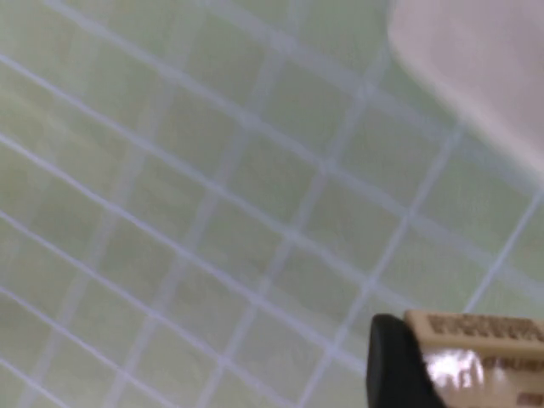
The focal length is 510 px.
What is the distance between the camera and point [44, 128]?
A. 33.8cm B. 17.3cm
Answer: A
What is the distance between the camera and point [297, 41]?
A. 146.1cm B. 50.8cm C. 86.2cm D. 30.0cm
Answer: D
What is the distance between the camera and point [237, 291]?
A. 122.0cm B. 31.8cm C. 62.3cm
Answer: B
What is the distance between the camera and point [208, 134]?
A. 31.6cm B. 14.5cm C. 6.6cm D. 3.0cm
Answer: A
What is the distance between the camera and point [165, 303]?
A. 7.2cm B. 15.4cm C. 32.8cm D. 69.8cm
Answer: C
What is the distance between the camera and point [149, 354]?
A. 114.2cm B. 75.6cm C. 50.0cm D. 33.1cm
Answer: D
